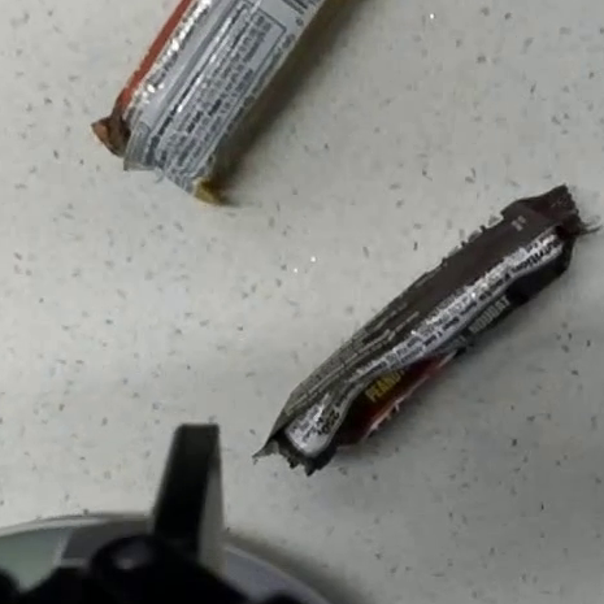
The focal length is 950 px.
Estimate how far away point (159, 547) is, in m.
0.118
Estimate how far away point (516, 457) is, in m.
0.360
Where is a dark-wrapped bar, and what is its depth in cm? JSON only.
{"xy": [426, 330], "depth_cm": 32.0}
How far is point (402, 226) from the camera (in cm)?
33.7
